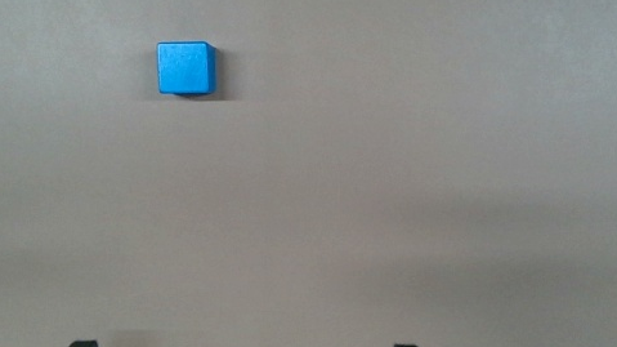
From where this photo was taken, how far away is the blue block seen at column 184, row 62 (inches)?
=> about 19.1 inches
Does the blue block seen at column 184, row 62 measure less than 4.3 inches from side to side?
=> yes
